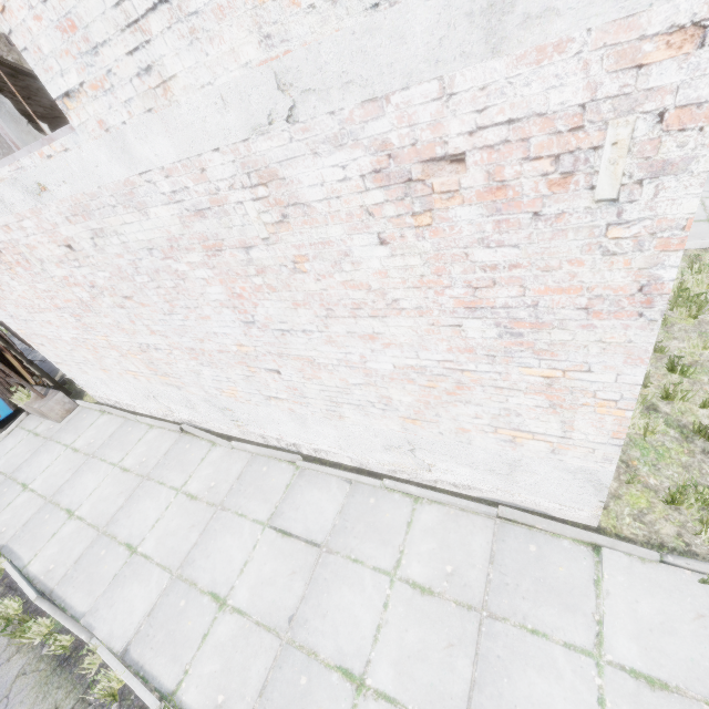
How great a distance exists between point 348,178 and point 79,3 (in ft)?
6.25

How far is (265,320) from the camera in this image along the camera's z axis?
3.66m

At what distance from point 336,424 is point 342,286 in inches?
91.7

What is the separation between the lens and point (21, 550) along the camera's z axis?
623cm

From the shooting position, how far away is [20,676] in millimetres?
4641

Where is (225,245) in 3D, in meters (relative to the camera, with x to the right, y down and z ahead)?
(-1.13, -0.96, 3.11)

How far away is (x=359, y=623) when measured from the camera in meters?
3.94

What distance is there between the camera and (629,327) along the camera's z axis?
2.19 m

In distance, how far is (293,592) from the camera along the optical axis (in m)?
4.36

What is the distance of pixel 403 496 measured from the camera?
15.9ft

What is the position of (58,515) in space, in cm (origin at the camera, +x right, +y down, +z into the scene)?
(-550, 299, 657)

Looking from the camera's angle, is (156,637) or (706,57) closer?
(706,57)

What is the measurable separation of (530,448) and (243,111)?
359 cm

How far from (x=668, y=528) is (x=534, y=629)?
70.0 inches

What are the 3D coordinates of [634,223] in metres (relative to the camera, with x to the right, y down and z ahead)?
(1.42, -0.67, 1.80)

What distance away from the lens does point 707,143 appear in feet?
4.91

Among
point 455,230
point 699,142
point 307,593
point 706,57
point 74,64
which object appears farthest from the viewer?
point 307,593

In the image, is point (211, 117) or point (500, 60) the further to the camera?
point (211, 117)

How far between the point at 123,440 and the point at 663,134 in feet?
30.2

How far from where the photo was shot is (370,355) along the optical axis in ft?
11.1

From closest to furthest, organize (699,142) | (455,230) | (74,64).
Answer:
(699,142), (455,230), (74,64)

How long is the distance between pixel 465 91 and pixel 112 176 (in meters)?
2.97

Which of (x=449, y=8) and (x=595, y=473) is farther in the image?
(x=595, y=473)
